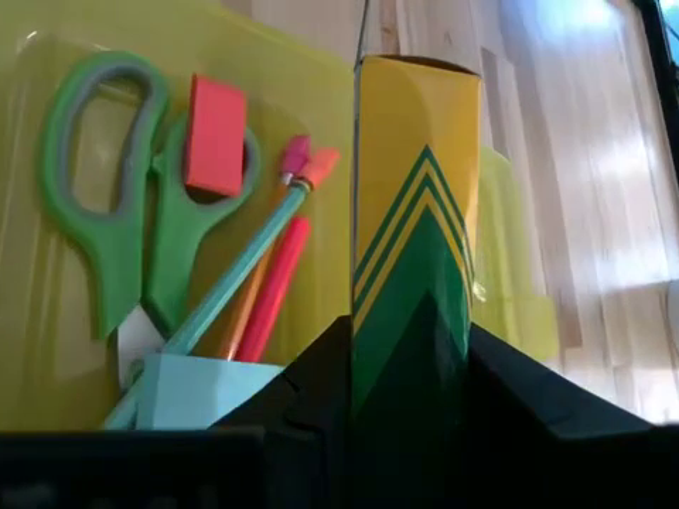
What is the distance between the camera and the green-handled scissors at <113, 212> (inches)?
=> ~6.4in
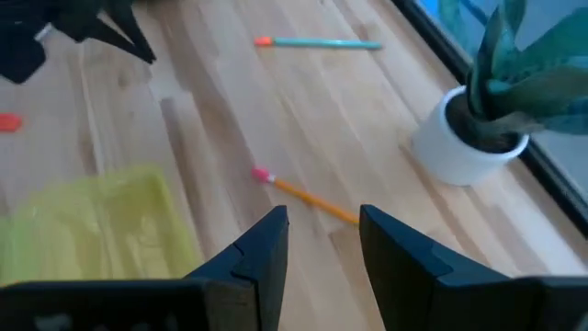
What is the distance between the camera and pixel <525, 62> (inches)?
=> ~9.6in
